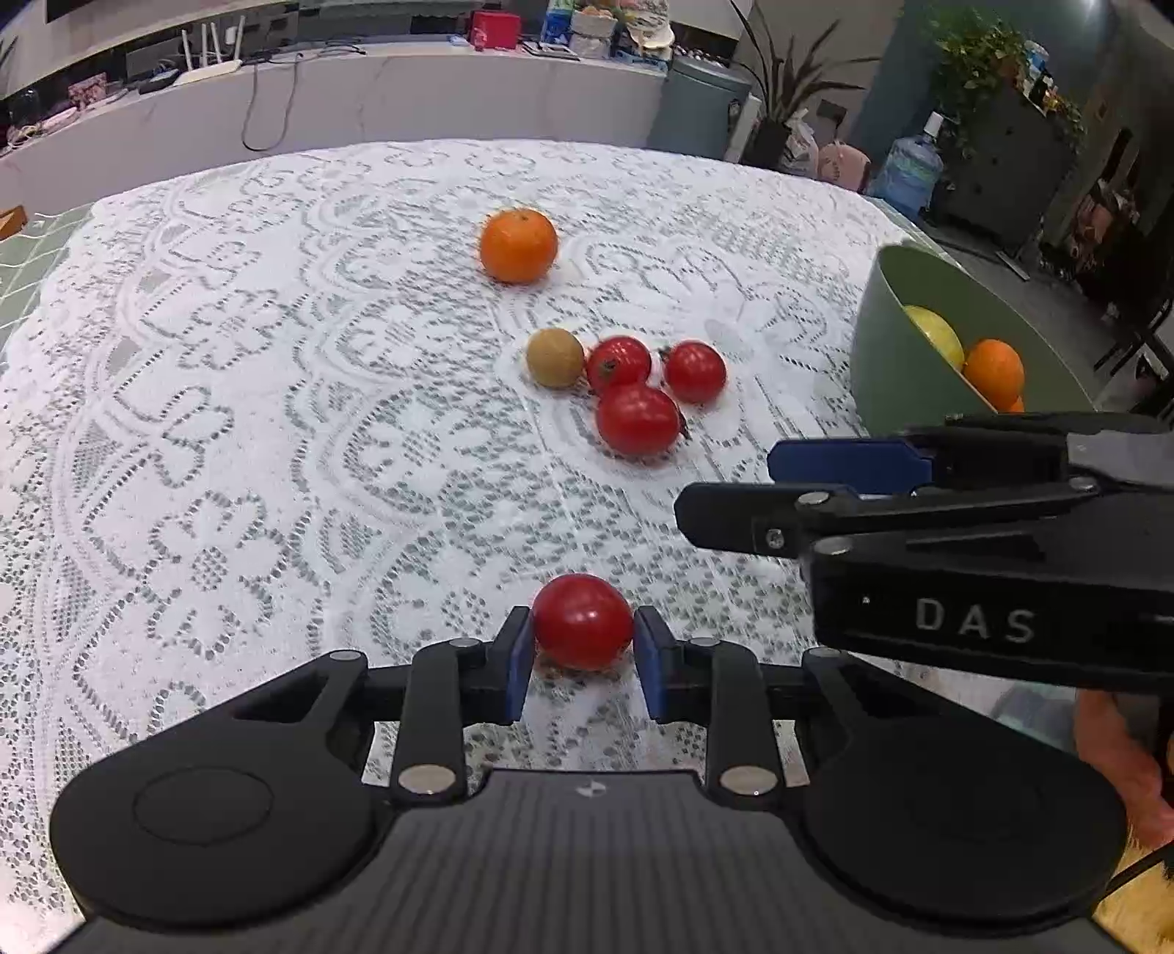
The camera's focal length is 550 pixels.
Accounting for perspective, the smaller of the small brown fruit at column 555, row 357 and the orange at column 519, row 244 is the small brown fruit.
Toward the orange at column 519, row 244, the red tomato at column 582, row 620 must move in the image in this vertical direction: up.
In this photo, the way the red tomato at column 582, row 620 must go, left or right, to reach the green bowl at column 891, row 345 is right.
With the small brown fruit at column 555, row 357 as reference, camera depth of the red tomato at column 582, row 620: closer.
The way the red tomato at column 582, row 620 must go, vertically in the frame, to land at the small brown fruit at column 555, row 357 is up.
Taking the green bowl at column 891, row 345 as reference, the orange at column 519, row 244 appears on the left side in the photo.
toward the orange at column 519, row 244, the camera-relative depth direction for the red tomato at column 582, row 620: farther
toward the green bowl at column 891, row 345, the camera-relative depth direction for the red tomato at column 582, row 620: farther
